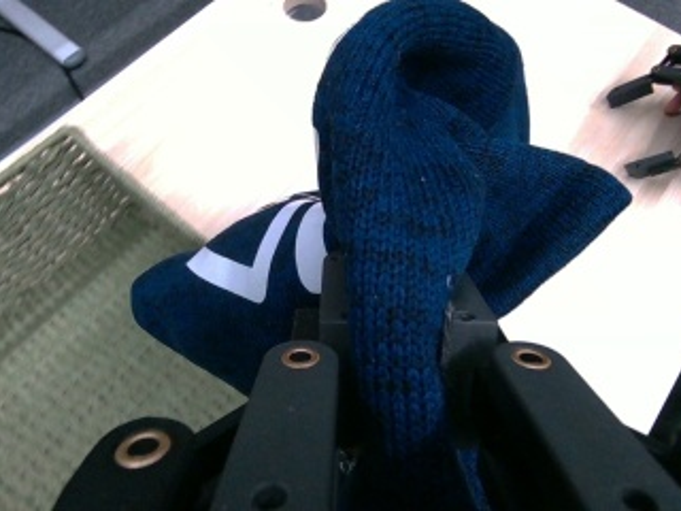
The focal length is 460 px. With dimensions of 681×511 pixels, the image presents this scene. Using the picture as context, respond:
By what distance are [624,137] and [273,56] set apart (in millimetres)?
382

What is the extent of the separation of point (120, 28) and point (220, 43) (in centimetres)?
116.4

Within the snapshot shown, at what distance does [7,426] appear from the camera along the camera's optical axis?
35.5 centimetres

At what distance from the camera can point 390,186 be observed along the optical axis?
8.9cm

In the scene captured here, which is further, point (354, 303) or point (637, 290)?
point (637, 290)

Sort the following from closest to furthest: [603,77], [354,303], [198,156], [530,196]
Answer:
[354,303]
[530,196]
[198,156]
[603,77]

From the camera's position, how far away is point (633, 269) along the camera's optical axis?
1.375 feet

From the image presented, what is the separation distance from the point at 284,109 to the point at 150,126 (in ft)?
0.449

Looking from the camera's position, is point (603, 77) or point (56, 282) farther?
point (603, 77)

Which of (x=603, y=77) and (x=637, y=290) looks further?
(x=603, y=77)

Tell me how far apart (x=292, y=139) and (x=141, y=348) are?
0.239 metres

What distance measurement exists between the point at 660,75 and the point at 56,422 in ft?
2.028

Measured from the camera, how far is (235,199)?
440 mm

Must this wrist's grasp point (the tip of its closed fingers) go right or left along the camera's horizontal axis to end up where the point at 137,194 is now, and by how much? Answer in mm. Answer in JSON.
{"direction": "left", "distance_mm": 152}

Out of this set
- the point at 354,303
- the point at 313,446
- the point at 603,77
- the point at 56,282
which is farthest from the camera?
the point at 603,77

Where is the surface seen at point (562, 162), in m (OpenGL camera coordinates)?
(0.063, 0.026, -0.130)

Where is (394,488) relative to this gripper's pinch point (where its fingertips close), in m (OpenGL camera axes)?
(-0.002, -0.032, 0.035)

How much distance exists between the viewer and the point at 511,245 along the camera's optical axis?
0.139 m

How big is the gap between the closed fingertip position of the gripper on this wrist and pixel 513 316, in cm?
32.3

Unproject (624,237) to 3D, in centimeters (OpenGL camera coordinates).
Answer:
(26.9, 1.7, -43.1)

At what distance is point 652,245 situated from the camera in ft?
1.404

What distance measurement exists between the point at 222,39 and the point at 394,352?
52.5 cm

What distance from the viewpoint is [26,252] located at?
364 millimetres

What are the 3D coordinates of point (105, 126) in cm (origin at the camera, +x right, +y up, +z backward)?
(-23.9, 13.1, -47.0)

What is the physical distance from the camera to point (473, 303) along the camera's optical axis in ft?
0.278

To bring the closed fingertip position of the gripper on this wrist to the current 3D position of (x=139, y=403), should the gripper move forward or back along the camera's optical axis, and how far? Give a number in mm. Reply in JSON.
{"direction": "forward", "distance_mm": 249}

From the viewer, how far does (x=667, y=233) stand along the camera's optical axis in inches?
17.04
